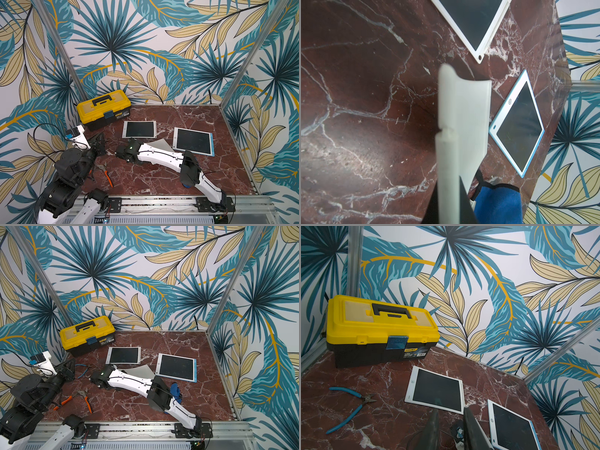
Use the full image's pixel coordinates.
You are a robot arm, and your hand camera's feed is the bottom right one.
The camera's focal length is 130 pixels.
**Question:** How far is the yellow toolbox located at x=378, y=325 in front of your fingers, counting only the gripper's forward direction?
**Answer:** 30.7 cm

**Question:** Is the yellow toolbox located at x=378, y=325 right of the gripper or left of it?
**Answer:** Left

